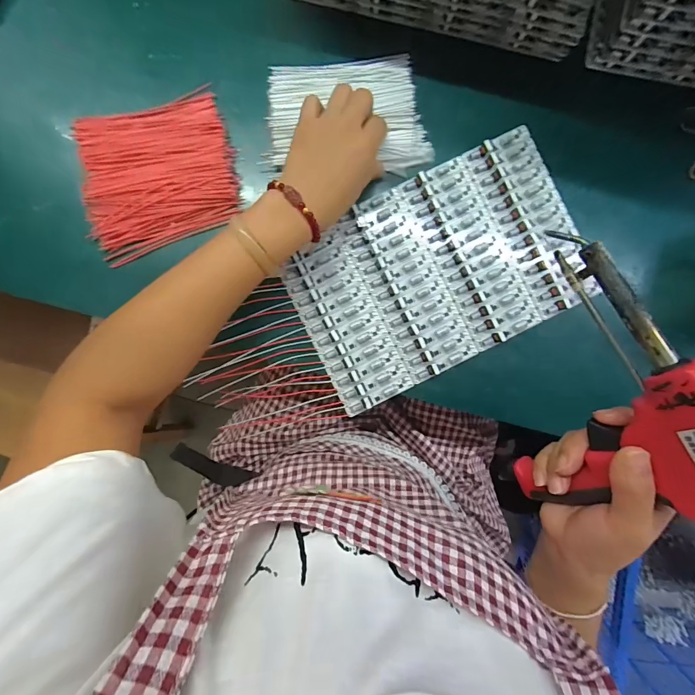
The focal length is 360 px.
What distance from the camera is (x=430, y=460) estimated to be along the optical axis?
45.2 centimetres

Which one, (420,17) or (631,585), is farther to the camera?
(631,585)

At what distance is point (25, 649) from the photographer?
15.0 centimetres

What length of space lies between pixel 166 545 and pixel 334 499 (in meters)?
0.117

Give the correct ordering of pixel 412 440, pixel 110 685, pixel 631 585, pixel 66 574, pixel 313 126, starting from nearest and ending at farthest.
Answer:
1. pixel 110 685
2. pixel 66 574
3. pixel 313 126
4. pixel 412 440
5. pixel 631 585

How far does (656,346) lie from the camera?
8.35 inches

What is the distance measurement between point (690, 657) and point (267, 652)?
1.253 meters

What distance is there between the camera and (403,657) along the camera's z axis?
0.596 feet

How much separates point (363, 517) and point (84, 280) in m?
0.395

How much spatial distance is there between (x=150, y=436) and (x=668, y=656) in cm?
141.3

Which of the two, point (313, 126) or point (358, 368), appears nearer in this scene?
point (313, 126)

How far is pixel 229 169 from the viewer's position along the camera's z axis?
0.369m

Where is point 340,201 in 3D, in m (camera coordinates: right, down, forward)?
(-0.007, -0.129, 0.320)

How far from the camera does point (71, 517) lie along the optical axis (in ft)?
0.641

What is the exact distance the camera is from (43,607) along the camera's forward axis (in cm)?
16.3

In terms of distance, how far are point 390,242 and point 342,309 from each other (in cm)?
8.4

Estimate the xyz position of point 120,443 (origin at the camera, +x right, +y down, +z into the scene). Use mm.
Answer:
(-181, 77, 289)

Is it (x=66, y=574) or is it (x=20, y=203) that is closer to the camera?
(x=66, y=574)

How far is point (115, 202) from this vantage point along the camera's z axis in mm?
355

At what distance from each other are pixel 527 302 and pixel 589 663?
289mm

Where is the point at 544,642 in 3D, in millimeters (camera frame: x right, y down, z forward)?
(117, 174, 214)

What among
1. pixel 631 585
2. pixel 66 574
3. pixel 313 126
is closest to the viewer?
pixel 66 574

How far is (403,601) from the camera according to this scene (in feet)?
0.694
